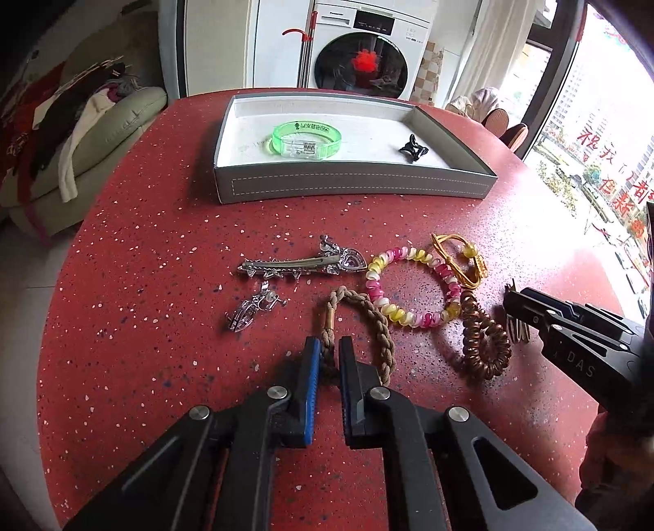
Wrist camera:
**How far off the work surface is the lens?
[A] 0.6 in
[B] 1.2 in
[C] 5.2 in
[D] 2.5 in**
[C] 5.2 in

